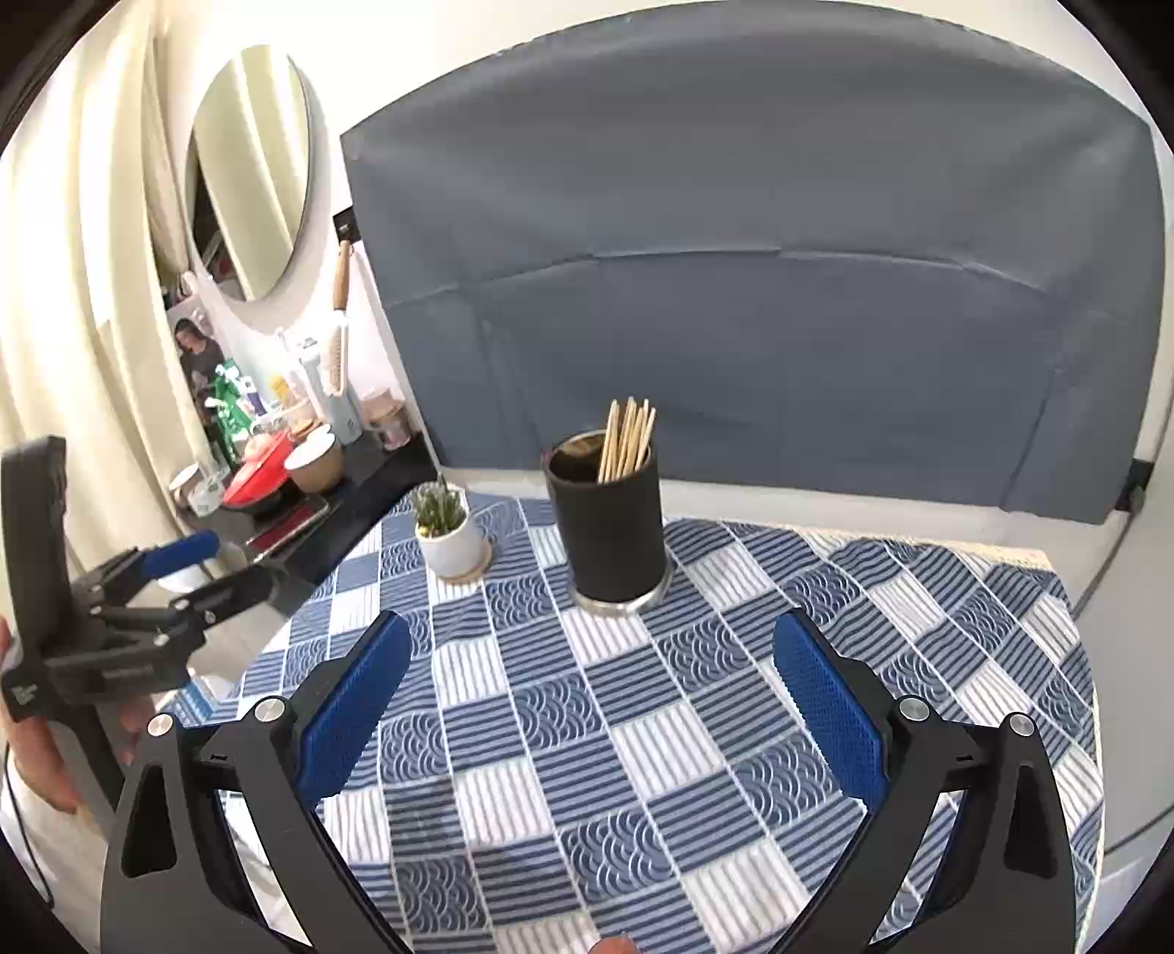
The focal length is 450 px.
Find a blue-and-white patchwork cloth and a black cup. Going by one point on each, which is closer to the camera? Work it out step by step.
Blue-and-white patchwork cloth: pixel (560, 780), depth ≈ 32.0 cm
Black cup: pixel (609, 525), depth ≈ 40.1 cm
Comparison: 32.0 < 40.1
Closer: blue-and-white patchwork cloth
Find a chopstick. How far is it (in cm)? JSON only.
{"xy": [625, 452], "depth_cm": 43.1}
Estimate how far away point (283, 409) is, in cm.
79.6
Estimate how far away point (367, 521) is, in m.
0.670
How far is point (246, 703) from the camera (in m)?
0.403
